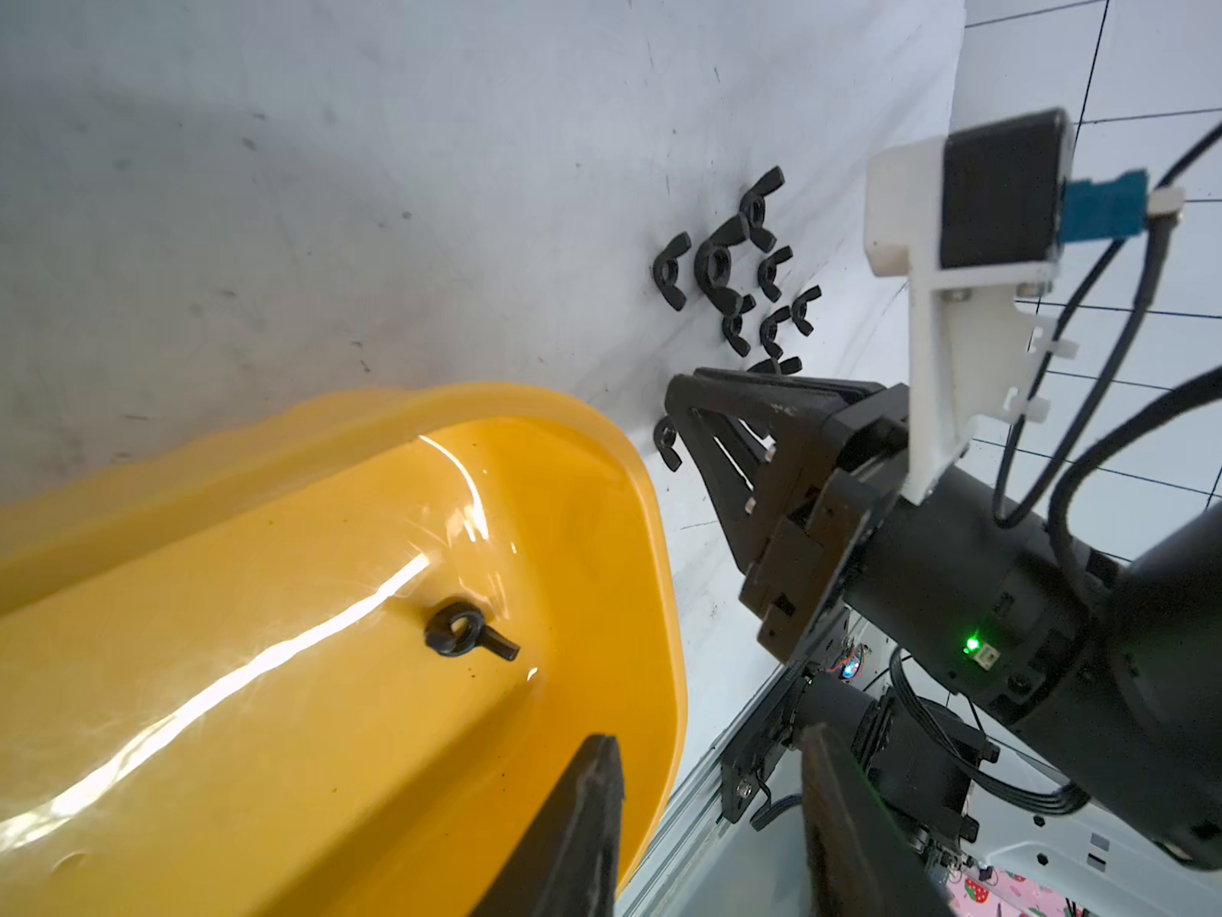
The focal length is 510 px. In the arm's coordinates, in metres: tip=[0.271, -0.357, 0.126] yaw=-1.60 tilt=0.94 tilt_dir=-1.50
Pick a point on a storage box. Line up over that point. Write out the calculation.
Storage box: at (179, 636)
Spot straight below the gripper: (422, 568)
Error right in the image ~ -0.049 m
Error up in the image ~ 0.009 m, ignoring height (the point only appears below the landing spot because of the viewpoint)
Image right, in the arm's axes = (cos(yaw), sin(yaw)) = (cos(-1.60), sin(-1.60)) = (-0.029, -1.000)
Image up, in the arm's axes = (-sin(yaw), cos(yaw)) = (1.000, -0.029)
Move = error right * image right + error up * image up = -0.049 * (-0.029, -1.000) + 0.009 * (1.000, -0.029) = (0.010, 0.049) m
New position = tip + move = (0.271, -0.357) + (0.010, 0.049) = (0.281, -0.308) m
Length of the move = sqrt(0.010**2 + 0.049**2) = 0.050 m
Lined up to begin with (within 0.02 m)? 0.050 >= 0.02, so no
